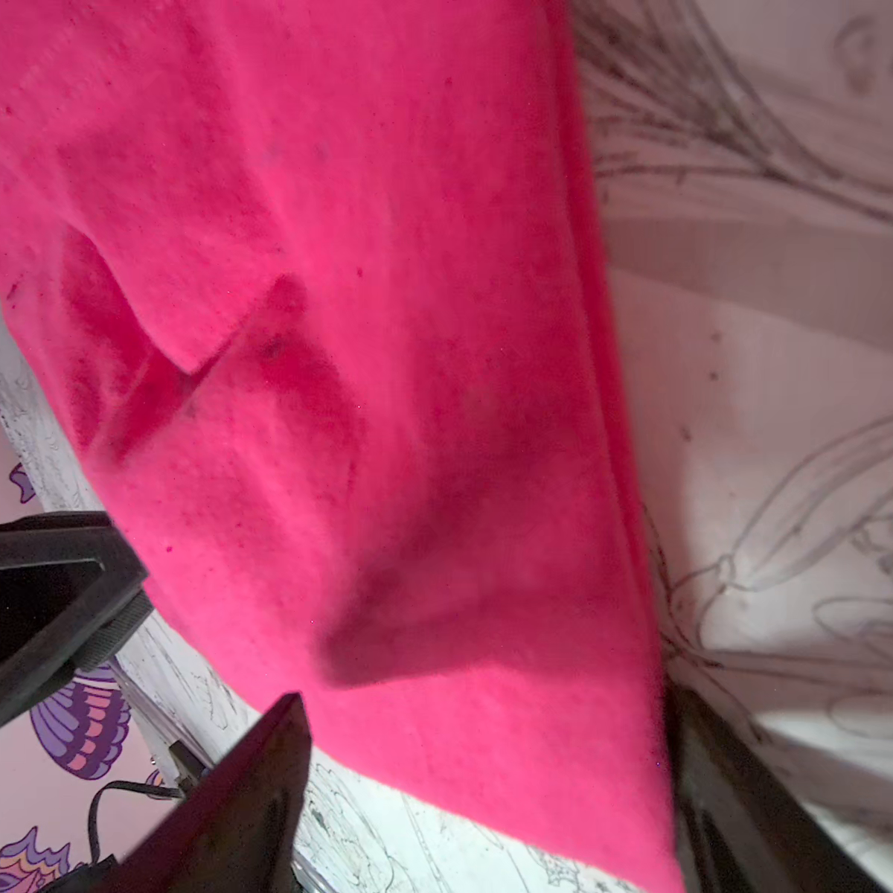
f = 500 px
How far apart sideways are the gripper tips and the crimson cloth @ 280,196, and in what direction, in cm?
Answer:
left 3.6 centimeters
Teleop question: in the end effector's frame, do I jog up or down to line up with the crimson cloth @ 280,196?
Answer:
up
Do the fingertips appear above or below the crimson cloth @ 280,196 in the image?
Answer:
below
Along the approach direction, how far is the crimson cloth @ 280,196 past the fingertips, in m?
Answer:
roughly 0.030 meters
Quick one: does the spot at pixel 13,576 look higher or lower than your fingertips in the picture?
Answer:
higher
